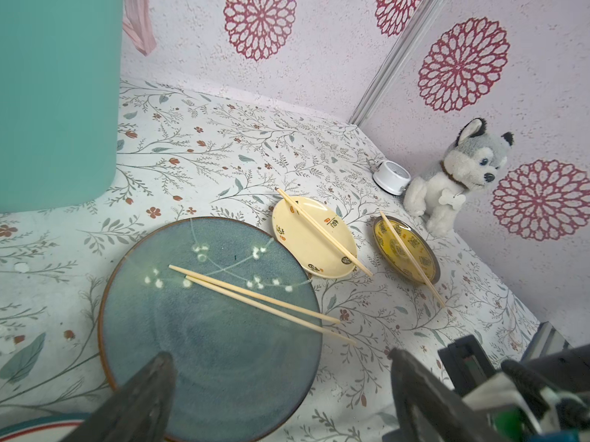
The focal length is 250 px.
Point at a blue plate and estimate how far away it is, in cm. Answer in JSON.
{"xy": [245, 356], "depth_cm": 23.7}
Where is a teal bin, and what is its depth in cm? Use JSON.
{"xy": [34, 53], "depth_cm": 16.5}
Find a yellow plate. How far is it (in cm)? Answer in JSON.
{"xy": [318, 255], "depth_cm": 36.7}
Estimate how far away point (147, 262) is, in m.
0.243
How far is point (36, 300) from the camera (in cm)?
20.7
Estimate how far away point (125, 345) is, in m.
0.192
